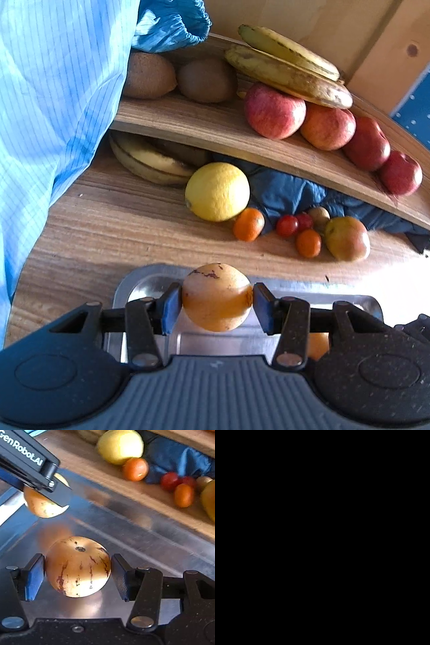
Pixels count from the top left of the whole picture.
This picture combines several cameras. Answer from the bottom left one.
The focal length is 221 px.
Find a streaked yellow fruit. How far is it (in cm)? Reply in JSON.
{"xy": [78, 566], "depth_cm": 12.8}
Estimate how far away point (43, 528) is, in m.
0.248
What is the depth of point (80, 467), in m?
0.323
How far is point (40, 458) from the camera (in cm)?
12.1
